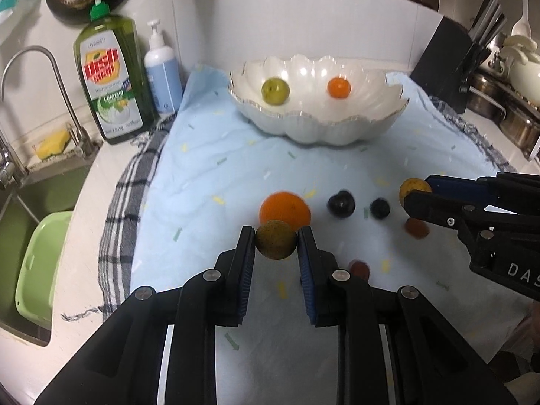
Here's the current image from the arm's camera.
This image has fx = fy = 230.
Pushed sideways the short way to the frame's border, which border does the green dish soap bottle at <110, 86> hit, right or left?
Left

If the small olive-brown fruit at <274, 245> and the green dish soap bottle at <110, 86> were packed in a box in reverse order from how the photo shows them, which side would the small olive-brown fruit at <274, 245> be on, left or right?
Left

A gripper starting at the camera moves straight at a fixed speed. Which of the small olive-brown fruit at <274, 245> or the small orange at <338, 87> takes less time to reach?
The small olive-brown fruit

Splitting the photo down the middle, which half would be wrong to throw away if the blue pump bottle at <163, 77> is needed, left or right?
Left

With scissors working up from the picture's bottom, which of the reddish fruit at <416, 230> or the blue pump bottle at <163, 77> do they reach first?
The reddish fruit

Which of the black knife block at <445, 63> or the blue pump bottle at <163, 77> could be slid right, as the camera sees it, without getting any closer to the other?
The black knife block

